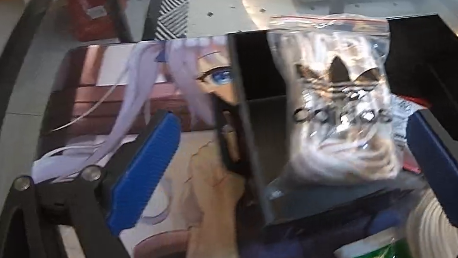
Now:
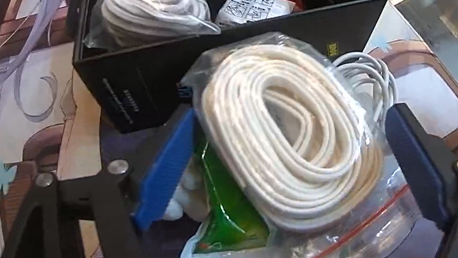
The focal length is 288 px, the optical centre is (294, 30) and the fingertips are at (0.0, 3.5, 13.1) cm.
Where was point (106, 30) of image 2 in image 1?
[292, 178]
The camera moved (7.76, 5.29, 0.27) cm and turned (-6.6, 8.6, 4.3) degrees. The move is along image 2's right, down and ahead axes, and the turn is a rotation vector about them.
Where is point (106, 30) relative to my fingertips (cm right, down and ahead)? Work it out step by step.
In image 1: (292, 178)
Lens distortion: too large to triangulate
Depth by eye ≈ 11.5 cm
Right of the camera ≈ -8.9 cm
Down from the camera ≈ 0.0 cm
Offset = (right, down, depth) - fingertips = (-8.9, 0.0, 11.5) - (0.0, 3.5, 13.1) = (-8.9, -3.5, -1.6) cm
Between the fingers? no
